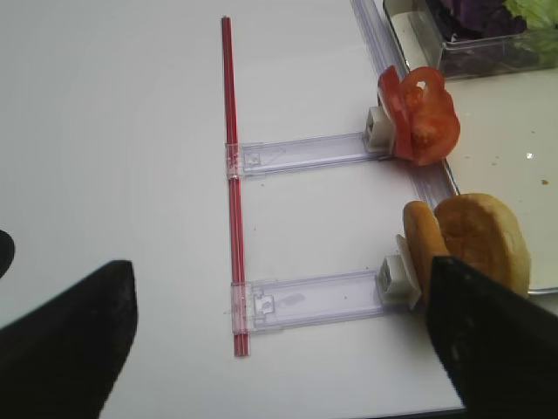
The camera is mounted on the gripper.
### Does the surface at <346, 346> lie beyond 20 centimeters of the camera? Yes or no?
yes

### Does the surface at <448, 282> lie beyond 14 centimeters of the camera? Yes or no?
no

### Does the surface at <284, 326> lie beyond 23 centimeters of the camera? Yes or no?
yes

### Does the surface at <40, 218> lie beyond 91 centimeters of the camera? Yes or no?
no

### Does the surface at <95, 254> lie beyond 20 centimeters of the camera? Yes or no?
yes

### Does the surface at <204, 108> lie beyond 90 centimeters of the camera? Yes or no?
no

